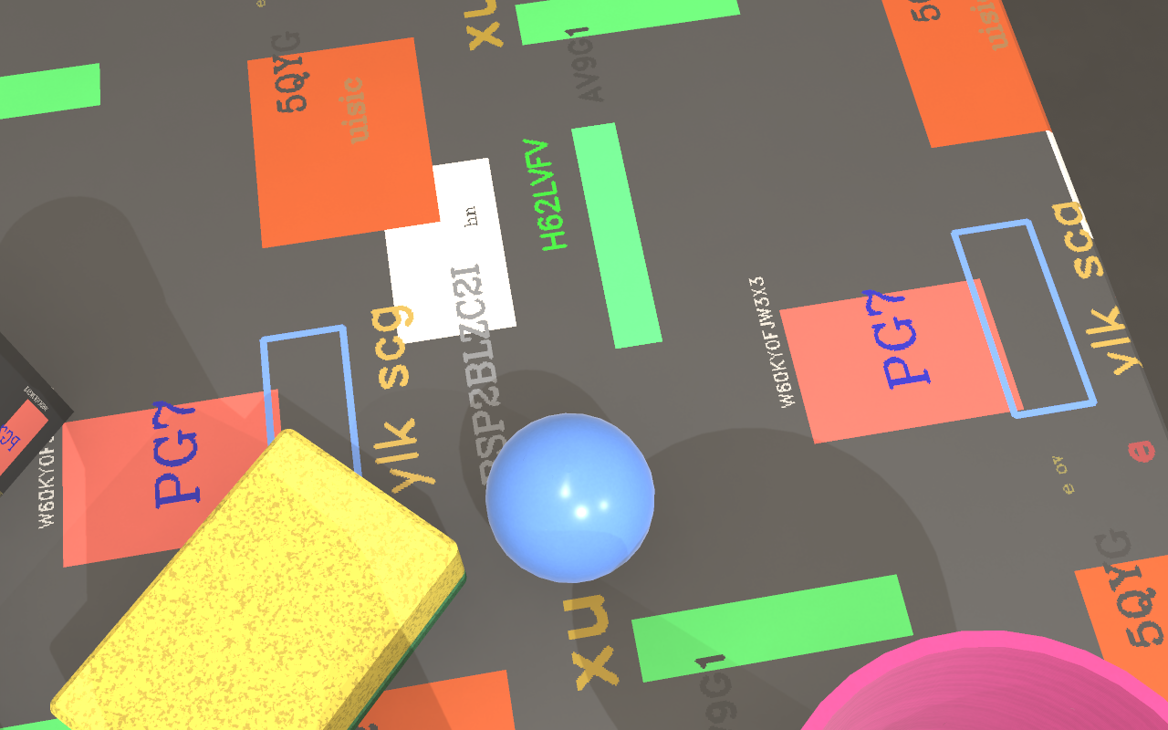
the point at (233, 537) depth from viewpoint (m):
0.322
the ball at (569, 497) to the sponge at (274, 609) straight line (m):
0.076
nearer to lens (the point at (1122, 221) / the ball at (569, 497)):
ball at (569, 497)
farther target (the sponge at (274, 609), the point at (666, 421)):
point at (666, 421)
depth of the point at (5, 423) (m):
0.341
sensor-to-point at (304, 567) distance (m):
0.318
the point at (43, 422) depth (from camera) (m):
0.356
